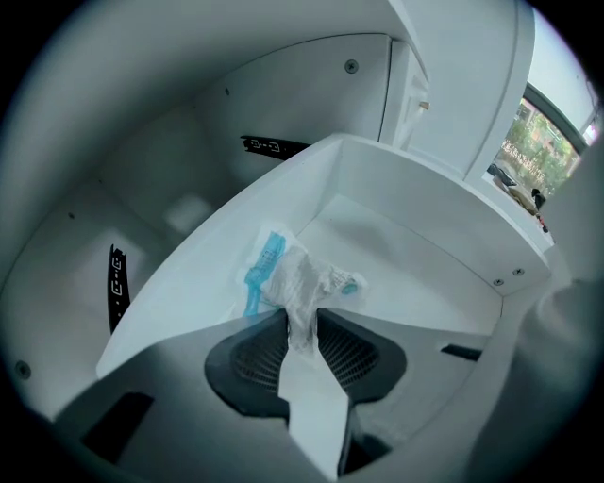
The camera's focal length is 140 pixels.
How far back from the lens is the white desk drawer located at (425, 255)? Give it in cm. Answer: 13.9cm
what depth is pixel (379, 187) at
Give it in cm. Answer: 15.4cm
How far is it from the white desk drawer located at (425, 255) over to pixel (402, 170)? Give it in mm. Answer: 102mm
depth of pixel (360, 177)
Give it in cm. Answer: 16.2cm
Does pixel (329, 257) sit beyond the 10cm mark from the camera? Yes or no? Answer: Yes
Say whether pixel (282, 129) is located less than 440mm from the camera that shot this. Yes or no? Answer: Yes
